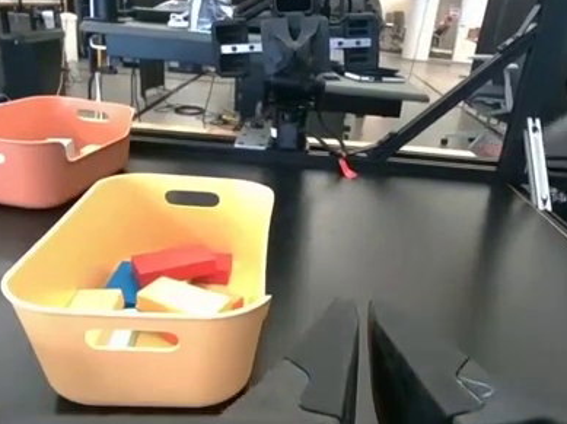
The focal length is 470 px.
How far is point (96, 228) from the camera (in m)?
0.364
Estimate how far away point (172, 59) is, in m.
1.007
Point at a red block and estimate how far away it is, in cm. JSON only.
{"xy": [185, 262], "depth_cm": 36.8}
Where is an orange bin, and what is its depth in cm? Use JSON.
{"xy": [29, 149], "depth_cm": 46.1}
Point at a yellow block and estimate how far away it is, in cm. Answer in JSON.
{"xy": [168, 296], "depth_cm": 32.7}
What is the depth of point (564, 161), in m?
0.822
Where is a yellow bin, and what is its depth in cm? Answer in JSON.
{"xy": [143, 212], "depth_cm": 39.9}
